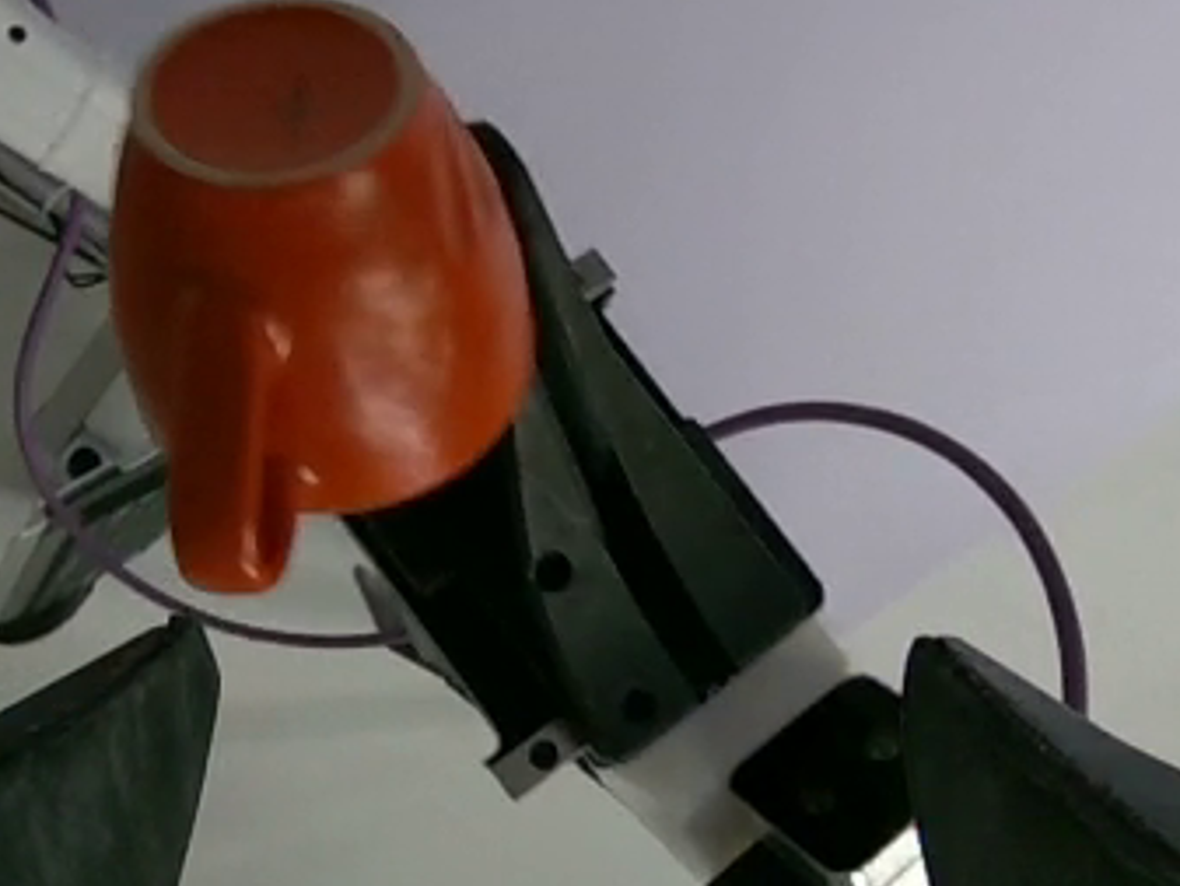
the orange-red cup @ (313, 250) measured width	5.8cm.
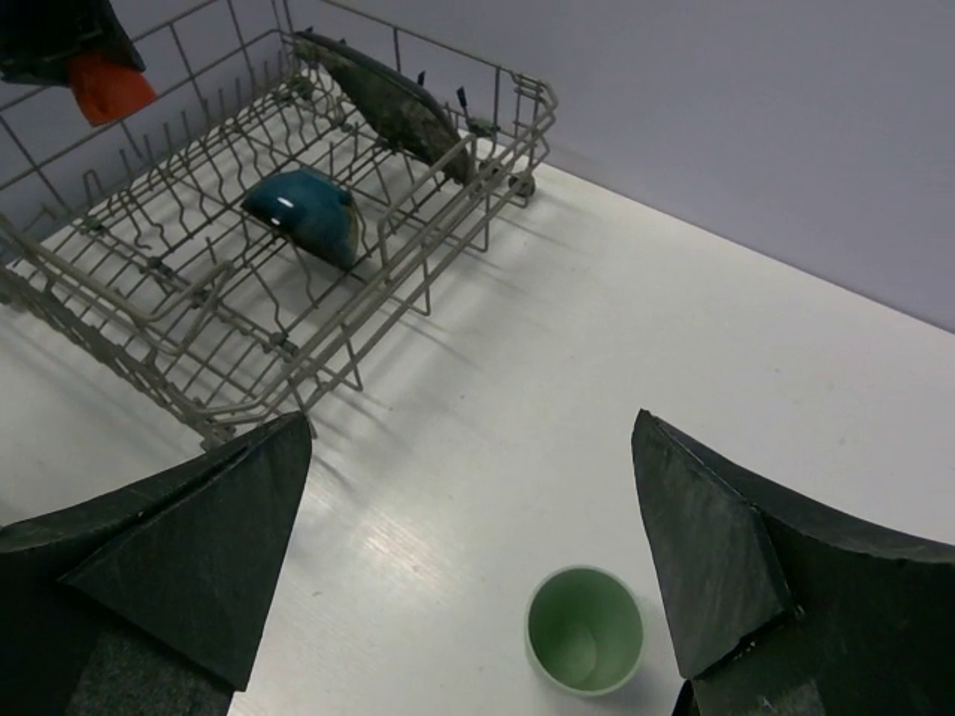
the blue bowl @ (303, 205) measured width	7.2cm.
